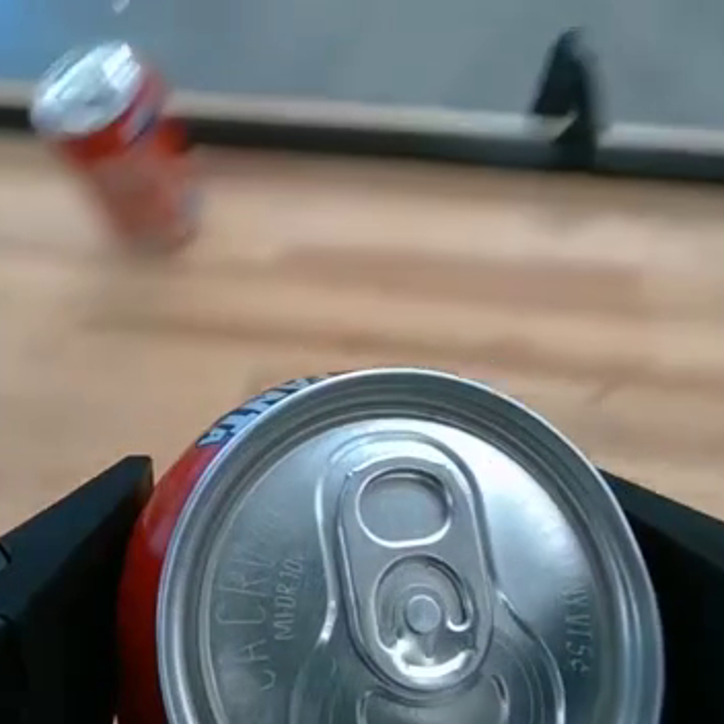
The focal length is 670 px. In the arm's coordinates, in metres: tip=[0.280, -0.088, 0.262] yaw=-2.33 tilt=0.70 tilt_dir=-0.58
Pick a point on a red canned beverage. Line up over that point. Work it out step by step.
Red canned beverage: at (387, 556)
Spot straight below the gripper: (370, 484)
Gap right in the image: about 0.003 m
Gap up in the image: about -0.014 m
Image right, in the arm's axes = (cos(yaw), sin(yaw)) = (cos(-2.33), sin(-2.33)) = (-0.688, -0.725)
Image up, in the arm's axes = (-sin(yaw), cos(yaw)) = (0.725, -0.688)
Move = gap right * image right + gap up * image up = 0.003 * (-0.688, -0.725) + (-0.014) * (0.725, -0.688) = (-0.012, 0.007) m
Goal = tip + move = (0.280, -0.088) + (-0.012, 0.007) = (0.268, -0.081) m
Distance to move = sqrt((-0.012)^2 + 0.007^2) = 0.014 m
Lined up to begin with (within 0.02 m)? 0.014 < 0.02, so yes
